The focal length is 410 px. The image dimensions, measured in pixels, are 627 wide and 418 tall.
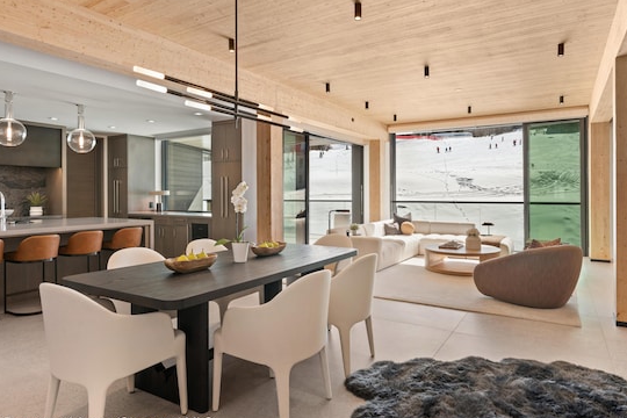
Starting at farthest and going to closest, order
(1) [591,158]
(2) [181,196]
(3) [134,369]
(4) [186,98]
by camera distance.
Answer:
1. (2) [181,196]
2. (1) [591,158]
3. (4) [186,98]
4. (3) [134,369]

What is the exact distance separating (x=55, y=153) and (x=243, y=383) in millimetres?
7147

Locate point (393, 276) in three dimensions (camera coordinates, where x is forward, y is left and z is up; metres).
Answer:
(5.78, -1.14, -0.96)

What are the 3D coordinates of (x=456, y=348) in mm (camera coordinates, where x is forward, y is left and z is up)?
(3196, -1135, -1103)

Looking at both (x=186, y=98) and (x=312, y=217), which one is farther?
(x=312, y=217)

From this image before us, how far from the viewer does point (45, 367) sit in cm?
301

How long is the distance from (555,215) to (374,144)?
3953 mm

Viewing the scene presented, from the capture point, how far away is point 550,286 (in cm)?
416

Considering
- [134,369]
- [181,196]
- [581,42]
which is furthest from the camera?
[181,196]

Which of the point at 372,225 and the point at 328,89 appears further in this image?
the point at 372,225

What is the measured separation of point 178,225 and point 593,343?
19.8ft

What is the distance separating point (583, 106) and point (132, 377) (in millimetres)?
8007

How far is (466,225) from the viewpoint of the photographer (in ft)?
25.8

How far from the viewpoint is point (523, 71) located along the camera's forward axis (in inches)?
205

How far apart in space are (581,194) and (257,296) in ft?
22.5

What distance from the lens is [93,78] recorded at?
441 centimetres

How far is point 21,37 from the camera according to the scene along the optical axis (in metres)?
3.11

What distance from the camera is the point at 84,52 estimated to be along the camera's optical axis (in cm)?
348

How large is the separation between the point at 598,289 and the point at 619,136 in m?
2.41

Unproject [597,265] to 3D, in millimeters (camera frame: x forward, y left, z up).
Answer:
(6738, -4820, -953)

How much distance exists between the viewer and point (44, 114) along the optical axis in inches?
262

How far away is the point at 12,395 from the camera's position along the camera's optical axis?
2597 millimetres
